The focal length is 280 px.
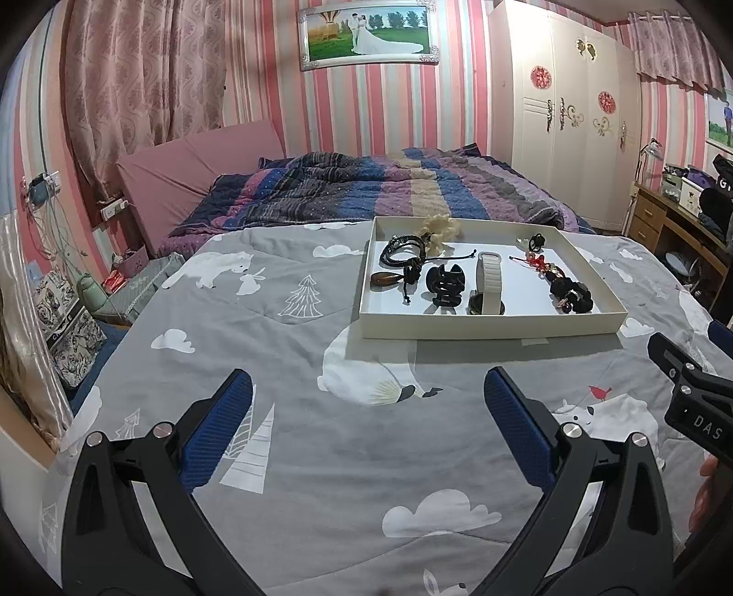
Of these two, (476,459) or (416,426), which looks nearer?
(476,459)

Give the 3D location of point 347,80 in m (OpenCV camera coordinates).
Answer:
(-0.182, -2.062, 2.193)

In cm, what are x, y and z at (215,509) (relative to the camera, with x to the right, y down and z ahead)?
(-11.0, 15.9, 13.9)

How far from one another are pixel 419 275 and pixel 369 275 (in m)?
0.06

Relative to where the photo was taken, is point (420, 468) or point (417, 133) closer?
point (420, 468)

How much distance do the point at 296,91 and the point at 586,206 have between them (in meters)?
3.09

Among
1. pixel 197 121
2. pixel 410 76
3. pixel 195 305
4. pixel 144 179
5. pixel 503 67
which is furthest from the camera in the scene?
pixel 410 76

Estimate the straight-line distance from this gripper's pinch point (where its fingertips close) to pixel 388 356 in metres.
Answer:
0.13

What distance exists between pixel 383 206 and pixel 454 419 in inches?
43.36

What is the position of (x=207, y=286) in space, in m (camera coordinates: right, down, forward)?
(-0.232, -0.009, 0.369)

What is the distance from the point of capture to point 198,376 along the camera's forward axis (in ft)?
0.79

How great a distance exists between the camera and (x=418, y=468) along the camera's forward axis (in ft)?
0.56

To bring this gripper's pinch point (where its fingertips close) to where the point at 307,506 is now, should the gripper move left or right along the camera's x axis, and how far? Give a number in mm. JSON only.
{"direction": "left", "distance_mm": 40}

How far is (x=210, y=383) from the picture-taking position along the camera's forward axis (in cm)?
23.5

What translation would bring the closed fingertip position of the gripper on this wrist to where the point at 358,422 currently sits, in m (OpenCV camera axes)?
(-0.006, 0.067, 0.076)

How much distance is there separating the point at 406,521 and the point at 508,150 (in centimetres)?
260.9

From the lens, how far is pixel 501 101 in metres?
1.90

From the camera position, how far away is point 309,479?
168 mm

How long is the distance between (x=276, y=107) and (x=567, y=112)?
2.82 meters

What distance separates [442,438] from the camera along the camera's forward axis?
0.19 meters

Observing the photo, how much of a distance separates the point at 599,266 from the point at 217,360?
1.886 feet

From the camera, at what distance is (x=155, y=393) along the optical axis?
0.22 metres

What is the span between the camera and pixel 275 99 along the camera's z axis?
2.33 metres

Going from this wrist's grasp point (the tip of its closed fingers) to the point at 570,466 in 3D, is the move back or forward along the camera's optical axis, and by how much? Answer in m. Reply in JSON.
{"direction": "back", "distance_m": 0.083}

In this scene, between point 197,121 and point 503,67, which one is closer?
point 197,121

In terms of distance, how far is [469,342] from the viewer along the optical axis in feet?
0.88

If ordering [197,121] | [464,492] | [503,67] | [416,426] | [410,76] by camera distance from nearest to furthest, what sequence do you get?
[464,492] → [416,426] → [197,121] → [503,67] → [410,76]
